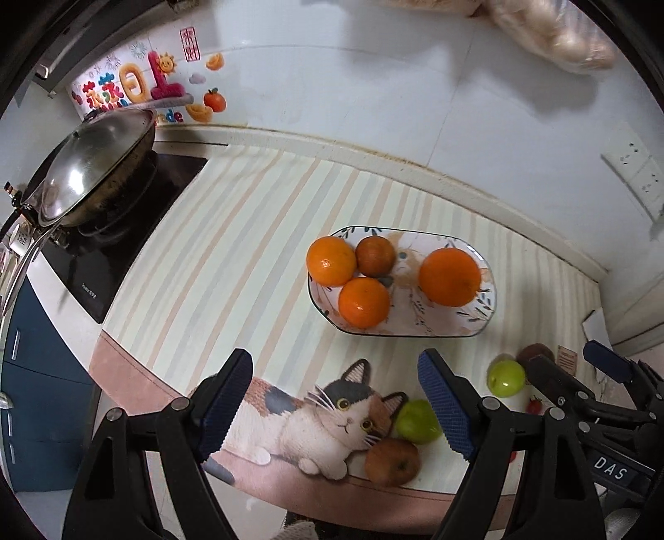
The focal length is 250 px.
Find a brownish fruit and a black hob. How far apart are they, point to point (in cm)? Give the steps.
Brownish fruit: pixel (376, 256), depth ≈ 31.0 cm
Black hob: pixel (125, 233), depth ≈ 37.3 cm
Difference across the image ≈ 47.2 cm
Depth difference = 37.3 - 31.0 = 6.3 cm
Straight-line distance = sqrt(difference across the image^2 + depth difference^2) = sqrt(47.2^2 + 6.3^2) = 47.6 cm
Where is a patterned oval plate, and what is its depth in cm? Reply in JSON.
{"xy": [440, 328], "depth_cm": 31.3}
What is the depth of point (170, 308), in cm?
32.8
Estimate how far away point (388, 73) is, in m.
0.270
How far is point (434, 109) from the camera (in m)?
0.297
